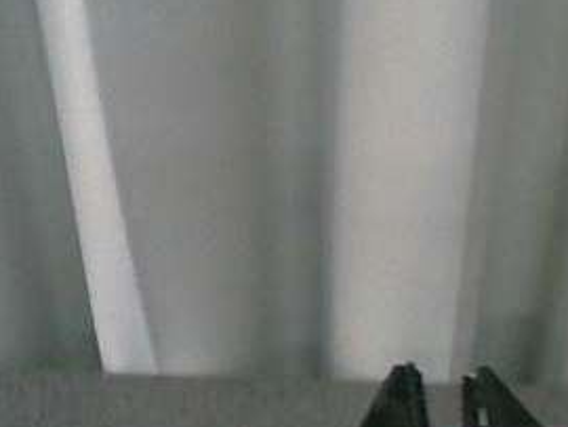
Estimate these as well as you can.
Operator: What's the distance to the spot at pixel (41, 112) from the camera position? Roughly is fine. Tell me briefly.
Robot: In camera coordinates, the spot at pixel (41, 112) has a depth of 21in.
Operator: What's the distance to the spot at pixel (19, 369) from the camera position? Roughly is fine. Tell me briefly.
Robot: In camera coordinates, the spot at pixel (19, 369) has a depth of 23in.
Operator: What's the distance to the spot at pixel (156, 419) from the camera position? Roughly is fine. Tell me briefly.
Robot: In camera coordinates, the spot at pixel (156, 419) has a depth of 22in.
